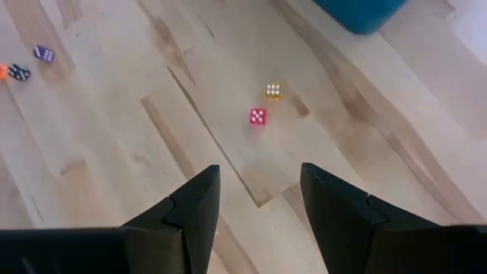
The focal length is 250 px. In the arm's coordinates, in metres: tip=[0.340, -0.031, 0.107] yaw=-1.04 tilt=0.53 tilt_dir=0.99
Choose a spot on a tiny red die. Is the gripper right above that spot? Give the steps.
Tiny red die: at (257, 113)
Where the gripper would land: (287, 169)
Gap right in the picture ≈ -0.024 m
Gap up in the picture ≈ 0.050 m
Picture right, in the arm's axes = (cos(yaw), sin(yaw)) = (cos(-1.04), sin(-1.04)) = (0.506, -0.862)
Picture up, in the arm's axes = (-sin(yaw), cos(yaw)) = (0.862, 0.506)
Move = gap right · picture right + gap up · picture up = -0.024 · (0.506, -0.862) + 0.050 · (0.862, 0.506) = (0.031, 0.046) m
Goal = tip + move = (0.340, -0.031) + (0.031, 0.046) = (0.371, 0.015) m
Length of the move = √(0.031² + 0.046²) = 0.055 m
Lined up (within 0.02 m)? 0.055 ≥ 0.02, so no
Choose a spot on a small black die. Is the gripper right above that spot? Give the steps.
Small black die: at (19, 73)
Where the gripper would land: (287, 169)
Gap right in the picture ≈ -0.299 m
Gap up in the picture ≈ 0.107 m
Picture right, in the arm's axes = (cos(yaw), sin(yaw)) = (cos(-1.04), sin(-1.04)) = (0.506, -0.862)
Picture up, in the arm's axes = (-sin(yaw), cos(yaw)) = (0.862, 0.506)
Move = gap right · picture right + gap up · picture up = -0.299 · (0.506, -0.862) + 0.107 · (0.862, 0.506) = (-0.059, 0.312) m
Goal = tip + move = (0.340, -0.031) + (-0.059, 0.312) = (0.281, 0.281) m
Length of the move = √((-0.059)² + 0.312²) = 0.318 m
Lined up (within 0.02 m)? 0.318 ≥ 0.02, so no
